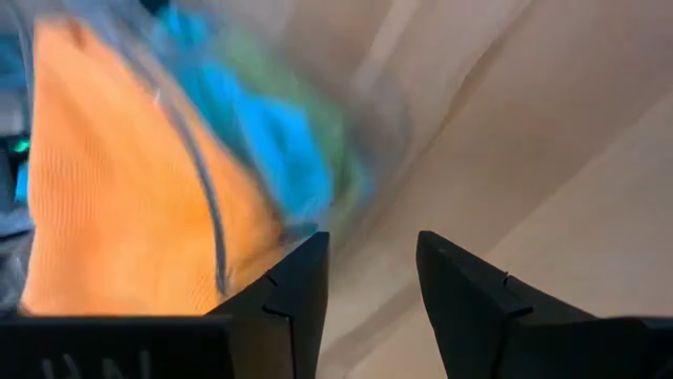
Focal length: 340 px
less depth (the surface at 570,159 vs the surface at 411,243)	the surface at 570,159
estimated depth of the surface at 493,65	12.6 cm
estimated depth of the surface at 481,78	12.9 cm
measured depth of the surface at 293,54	17.7 cm
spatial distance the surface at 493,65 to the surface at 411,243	8.6 cm
